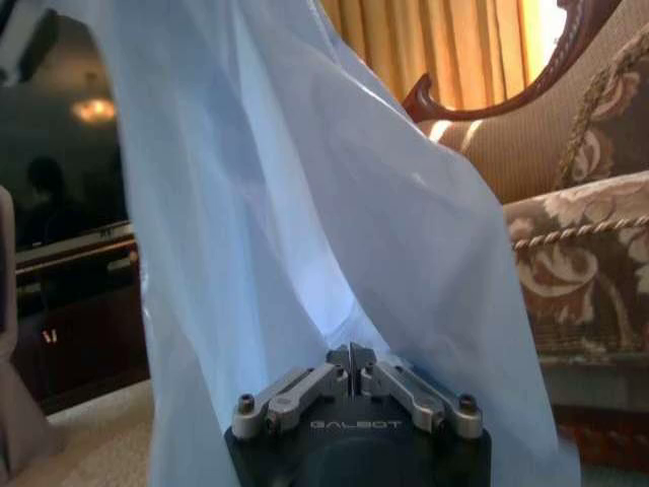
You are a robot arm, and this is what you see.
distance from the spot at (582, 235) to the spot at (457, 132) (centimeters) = 101.4
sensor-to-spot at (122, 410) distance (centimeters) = 153.7
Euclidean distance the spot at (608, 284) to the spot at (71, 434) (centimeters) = 190.2
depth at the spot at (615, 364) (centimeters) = 53.3
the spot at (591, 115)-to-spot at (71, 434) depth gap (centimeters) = 41.8
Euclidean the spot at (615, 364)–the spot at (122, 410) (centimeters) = 179.8
